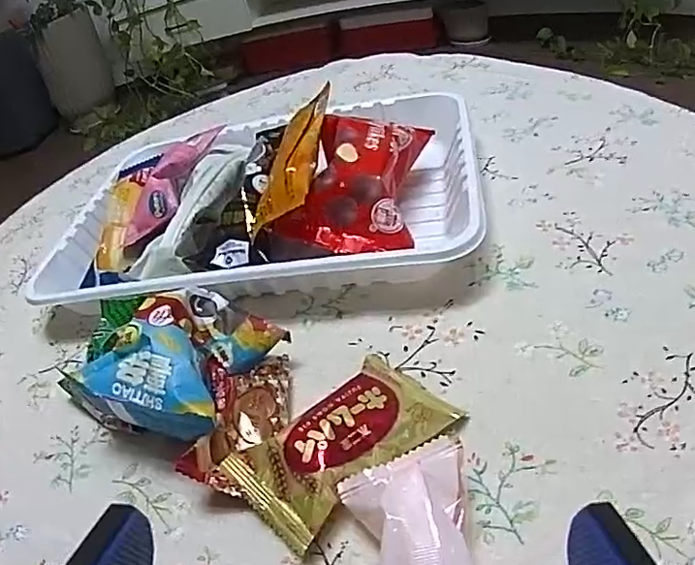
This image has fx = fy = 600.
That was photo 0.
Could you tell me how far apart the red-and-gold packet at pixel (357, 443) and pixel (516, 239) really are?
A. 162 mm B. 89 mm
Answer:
A
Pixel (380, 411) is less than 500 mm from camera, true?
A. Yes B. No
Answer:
A
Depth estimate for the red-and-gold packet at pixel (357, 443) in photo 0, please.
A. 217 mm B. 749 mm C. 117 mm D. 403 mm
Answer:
A
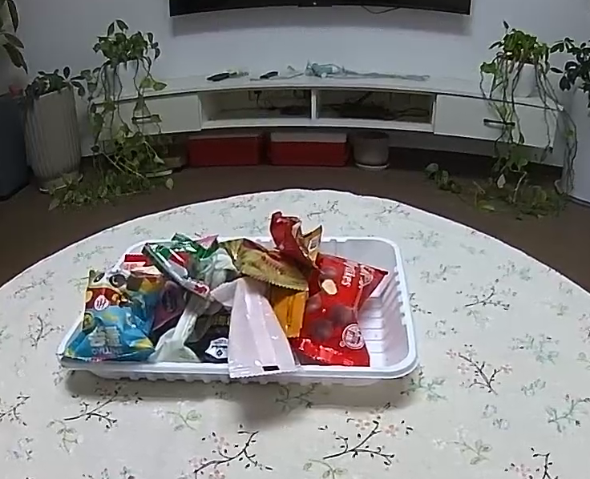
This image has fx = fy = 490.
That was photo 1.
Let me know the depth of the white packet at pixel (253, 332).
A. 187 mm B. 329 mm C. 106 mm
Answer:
B
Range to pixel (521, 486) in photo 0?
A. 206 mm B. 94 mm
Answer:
A
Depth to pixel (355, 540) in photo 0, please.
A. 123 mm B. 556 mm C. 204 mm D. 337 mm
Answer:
C
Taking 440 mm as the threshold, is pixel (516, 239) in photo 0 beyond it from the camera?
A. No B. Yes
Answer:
A
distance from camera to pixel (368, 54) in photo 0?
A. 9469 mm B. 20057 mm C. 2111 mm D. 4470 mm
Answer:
C
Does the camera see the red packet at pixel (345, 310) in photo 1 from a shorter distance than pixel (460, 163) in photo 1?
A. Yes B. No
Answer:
A
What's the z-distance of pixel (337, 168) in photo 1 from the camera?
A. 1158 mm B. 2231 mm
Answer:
B
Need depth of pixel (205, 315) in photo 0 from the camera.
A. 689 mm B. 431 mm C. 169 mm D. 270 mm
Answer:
D
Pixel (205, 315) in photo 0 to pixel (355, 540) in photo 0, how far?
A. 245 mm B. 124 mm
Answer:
B
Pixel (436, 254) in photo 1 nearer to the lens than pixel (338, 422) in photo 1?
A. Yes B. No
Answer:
B
